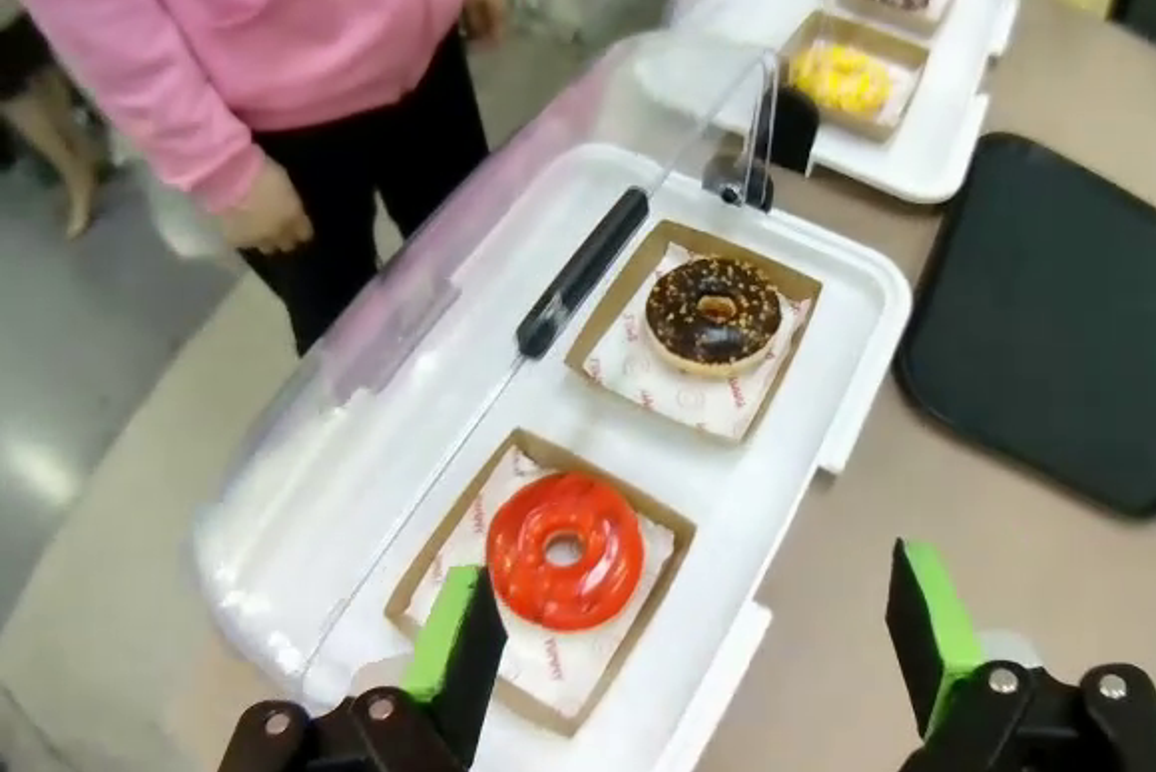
Query: How much is the width of the donut near <565, 507>? I need it in m.
Result: 0.091 m
Query: Out of the donut near <565, 507> and the black tray near <1051, 342>, which one is the farther away?
Result: the black tray
Query: How far into the scene is the brown cardboard holder near <543, 451>, counting from the camera? I need it in m.
Result: 0.447 m
Query: Roughly how far is the donut near <565, 507> from the brown cardboard holder near <543, 451> in the actual scene? I need it in m.
Result: 0.047 m
